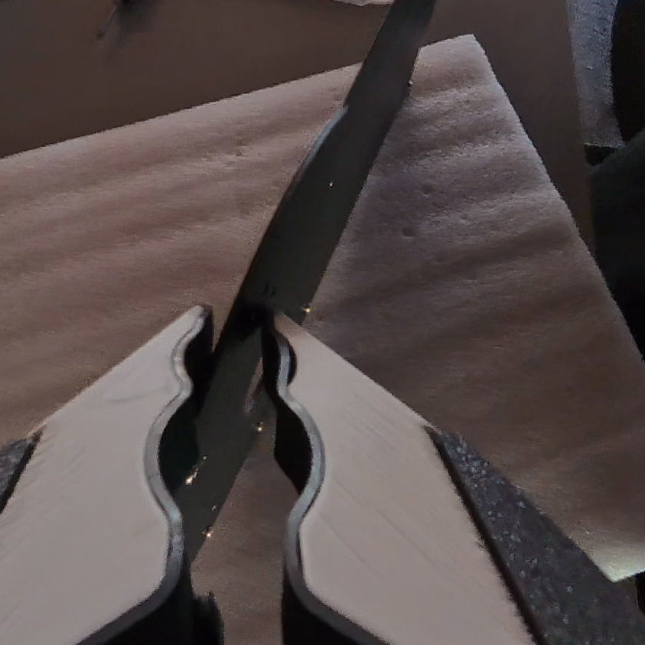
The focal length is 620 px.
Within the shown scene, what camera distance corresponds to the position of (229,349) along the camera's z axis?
5.32 inches

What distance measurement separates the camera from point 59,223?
0.299 metres

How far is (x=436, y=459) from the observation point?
0.302ft

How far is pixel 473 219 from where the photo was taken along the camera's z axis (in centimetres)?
32.3

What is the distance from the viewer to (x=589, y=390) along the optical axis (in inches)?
11.57

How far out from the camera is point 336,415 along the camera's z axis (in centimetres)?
10.0

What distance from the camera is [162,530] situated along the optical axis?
75 millimetres

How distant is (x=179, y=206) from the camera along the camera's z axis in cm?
31.0
